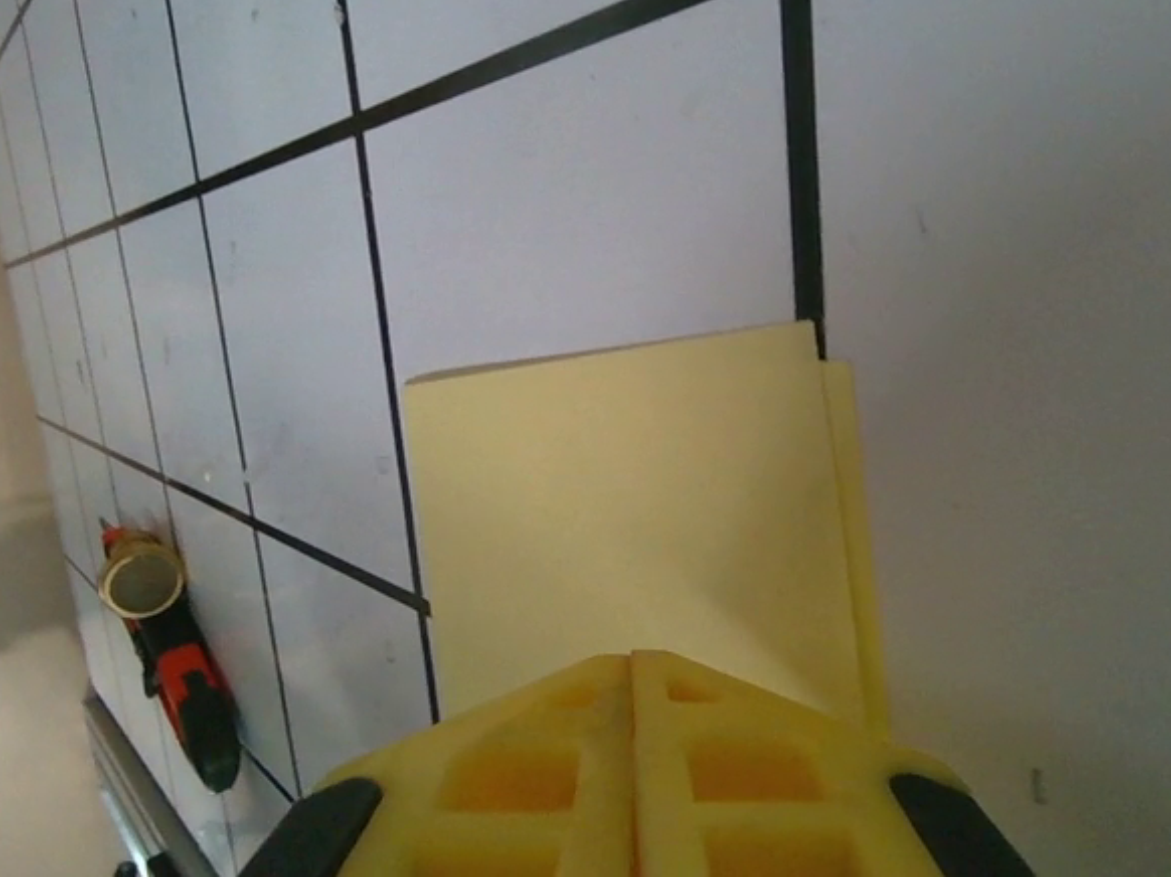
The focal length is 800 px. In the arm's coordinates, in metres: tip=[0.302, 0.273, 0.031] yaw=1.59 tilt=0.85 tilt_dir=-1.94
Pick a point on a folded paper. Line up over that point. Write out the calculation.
Folded paper: pixel (614, 517)
Spot straight below the gripper: (736, 640)
Offset right in the image ~ -0.023 m
Offset up in the image ~ 0.012 m
Image right, in the arm's axes = (cos(yaw), sin(yaw)) = (cos(1.59), sin(1.59)) = (-0.019, 1.000)
Image up, in the arm's axes = (-sin(yaw), cos(yaw)) = (-1.000, -0.019)
Move = offset right * image right + offset up * image up = -0.023 * (-0.019, 1.000) + 0.012 * (-1.000, -0.019) = (-0.012, -0.023) m
Target = tip + move = (0.302, 0.273) + (-0.012, -0.023) = (0.290, 0.250) m
Length of the move = sqrt((-0.012)**2 + (-0.023)**2) = 0.026 m
Lined up to begin with (within 0.02 m)? 0.026 >= 0.02, so no
